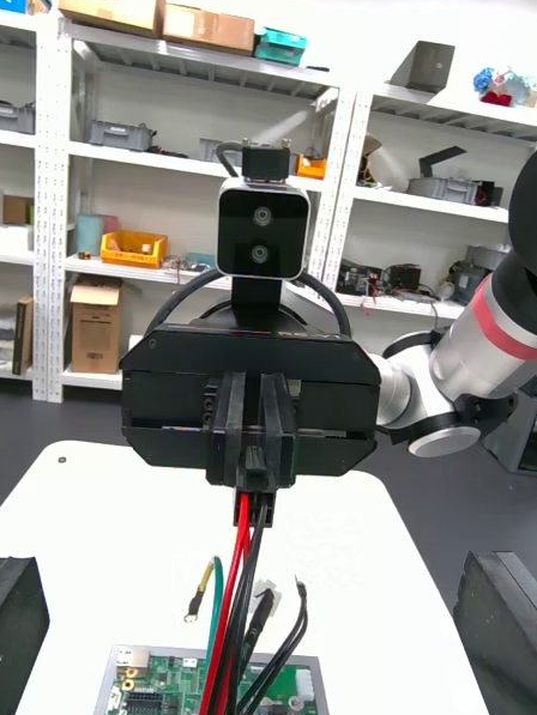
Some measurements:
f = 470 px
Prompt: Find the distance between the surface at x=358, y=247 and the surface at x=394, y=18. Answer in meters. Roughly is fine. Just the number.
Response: 1.3

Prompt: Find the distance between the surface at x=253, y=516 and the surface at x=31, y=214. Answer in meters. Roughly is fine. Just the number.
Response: 3.0

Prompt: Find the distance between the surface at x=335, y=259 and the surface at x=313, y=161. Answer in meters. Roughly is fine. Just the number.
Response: 0.6

